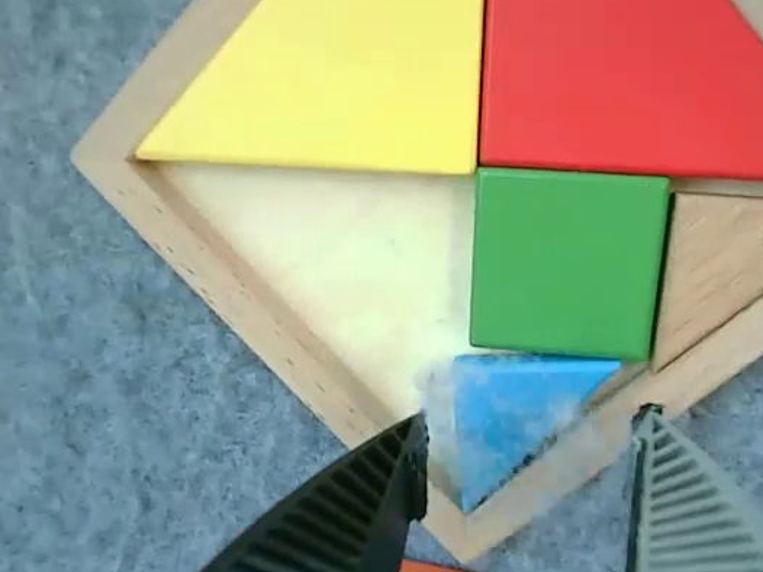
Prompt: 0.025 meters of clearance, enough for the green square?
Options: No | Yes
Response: No

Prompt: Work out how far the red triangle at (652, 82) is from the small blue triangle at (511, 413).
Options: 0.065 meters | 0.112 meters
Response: 0.065 meters

